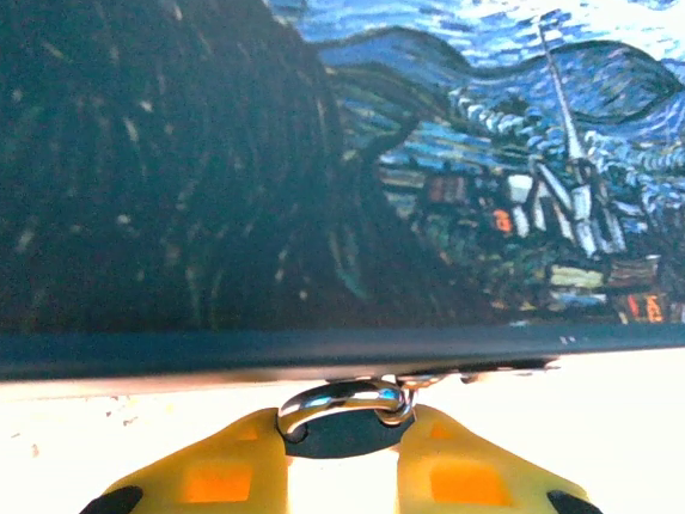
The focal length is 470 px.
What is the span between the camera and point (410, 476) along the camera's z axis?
0.067m

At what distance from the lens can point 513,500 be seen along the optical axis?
60mm

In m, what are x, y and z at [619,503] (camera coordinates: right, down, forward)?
(0.113, 0.100, 0.186)

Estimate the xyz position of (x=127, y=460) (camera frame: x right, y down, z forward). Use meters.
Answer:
(-0.057, 0.054, 0.119)

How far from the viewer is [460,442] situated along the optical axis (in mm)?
75

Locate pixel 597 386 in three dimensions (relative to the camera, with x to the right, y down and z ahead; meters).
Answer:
(0.103, 0.053, 0.188)

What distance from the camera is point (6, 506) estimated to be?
108 millimetres

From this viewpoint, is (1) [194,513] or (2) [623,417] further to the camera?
(2) [623,417]

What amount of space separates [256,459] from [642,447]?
194 mm

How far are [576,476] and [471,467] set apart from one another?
0.143 metres

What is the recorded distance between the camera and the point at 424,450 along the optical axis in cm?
7.3

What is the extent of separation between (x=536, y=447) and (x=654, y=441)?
6.7 cm

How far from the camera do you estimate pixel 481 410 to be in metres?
0.164

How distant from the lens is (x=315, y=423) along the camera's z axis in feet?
0.271

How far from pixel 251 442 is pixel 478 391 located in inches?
4.36

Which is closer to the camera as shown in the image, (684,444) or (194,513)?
(194,513)

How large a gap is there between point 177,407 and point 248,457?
0.209 feet

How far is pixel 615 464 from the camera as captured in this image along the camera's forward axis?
0.615 feet

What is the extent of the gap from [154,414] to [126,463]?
14 mm

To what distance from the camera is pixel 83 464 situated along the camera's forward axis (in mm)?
115
